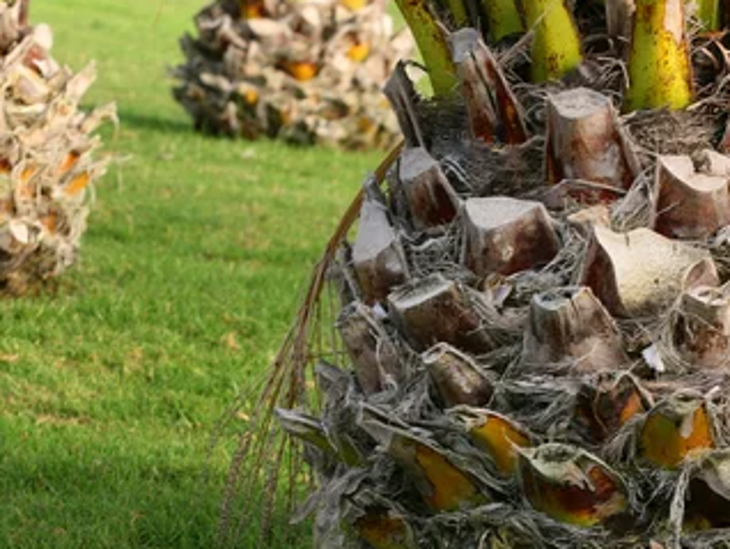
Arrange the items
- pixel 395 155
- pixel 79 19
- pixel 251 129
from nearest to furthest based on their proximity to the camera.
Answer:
1. pixel 395 155
2. pixel 251 129
3. pixel 79 19

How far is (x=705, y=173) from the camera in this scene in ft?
10.9

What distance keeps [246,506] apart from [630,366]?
55.7 inches

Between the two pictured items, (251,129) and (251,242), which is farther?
(251,129)

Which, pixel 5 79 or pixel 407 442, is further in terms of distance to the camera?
pixel 5 79

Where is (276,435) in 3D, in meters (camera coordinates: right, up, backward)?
(-0.20, -0.36, -4.25)

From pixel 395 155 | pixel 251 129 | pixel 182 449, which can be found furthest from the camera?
pixel 251 129

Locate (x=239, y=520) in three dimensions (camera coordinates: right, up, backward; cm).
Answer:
(-28, -55, -425)

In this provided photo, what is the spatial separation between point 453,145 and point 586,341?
1.93 ft

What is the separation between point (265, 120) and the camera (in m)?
13.3

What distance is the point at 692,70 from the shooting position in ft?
11.4

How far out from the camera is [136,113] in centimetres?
1455

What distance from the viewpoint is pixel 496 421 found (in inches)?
123

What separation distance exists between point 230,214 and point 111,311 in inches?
110

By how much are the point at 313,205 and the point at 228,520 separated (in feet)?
19.7

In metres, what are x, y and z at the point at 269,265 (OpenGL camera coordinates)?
(-0.42, 0.04, -8.40)

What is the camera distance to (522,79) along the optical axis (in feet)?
11.6

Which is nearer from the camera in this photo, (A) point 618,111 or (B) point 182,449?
(A) point 618,111

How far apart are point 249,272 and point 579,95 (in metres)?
4.83

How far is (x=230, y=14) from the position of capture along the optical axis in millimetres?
13049

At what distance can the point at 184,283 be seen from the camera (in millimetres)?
7724

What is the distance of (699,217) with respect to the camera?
328 centimetres

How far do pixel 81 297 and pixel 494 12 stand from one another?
4046 millimetres
